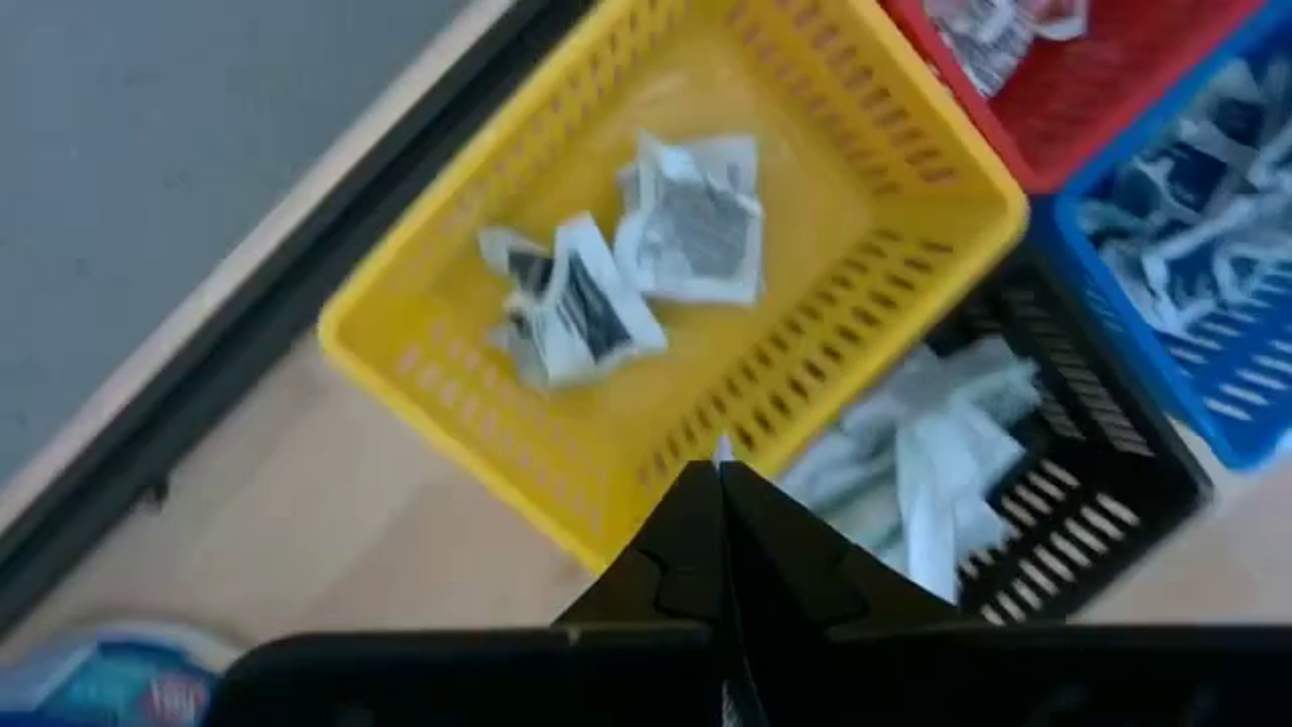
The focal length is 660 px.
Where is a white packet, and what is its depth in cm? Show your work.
Pixel: (580, 330)
Edges: (512, 351), (622, 281)
Apparent span = sqrt((622 - 512)**2 + (351 - 281)**2) = 130 px
True span ~ 4.2 cm
Distance from the camera = focal length * true span / apparent span = 660 * 4.2 / 130 = 21.3 cm
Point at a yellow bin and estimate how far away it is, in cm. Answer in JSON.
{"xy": [895, 204], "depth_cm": 20.5}
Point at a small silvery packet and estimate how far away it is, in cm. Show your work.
Pixel: (689, 239)
Edges: (632, 211), (761, 244)
Apparent span = sqrt((761 - 632)**2 + (244 - 211)**2) = 133 px
True span ~ 4.2 cm
Distance from the camera = focal length * true span / apparent span = 660 * 4.2 / 133 = 20.8 cm
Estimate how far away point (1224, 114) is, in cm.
21.3
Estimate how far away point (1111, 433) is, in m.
0.212
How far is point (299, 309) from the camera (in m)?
0.195
